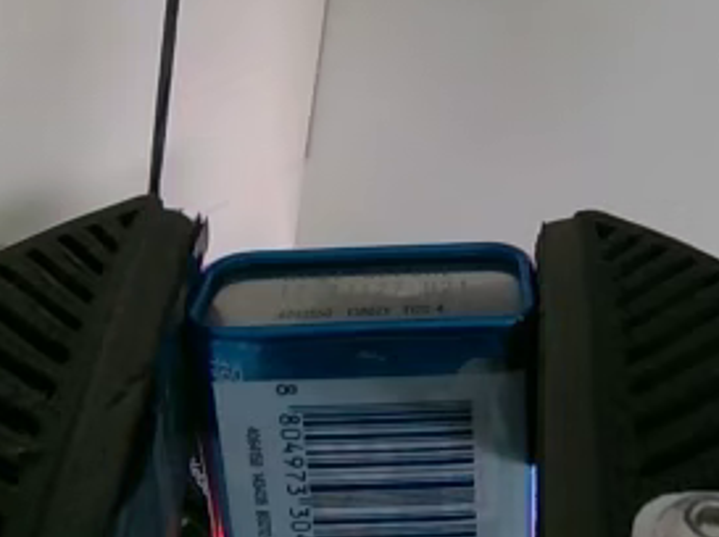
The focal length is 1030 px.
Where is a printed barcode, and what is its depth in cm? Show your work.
Position in the image: (391, 467)
Edges: (310, 498), (476, 492)
Size in the image = √((476 − 310)² + (498 − 492)²) = 166 px
Real size ≈ 1.8 cm
Distance from the camera = focal length × real size ÷ size in the image = 1030 × 1.8 ÷ 166 = 11.2 cm
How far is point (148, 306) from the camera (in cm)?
10.2
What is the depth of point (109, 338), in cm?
9.7
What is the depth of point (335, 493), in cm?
11.3
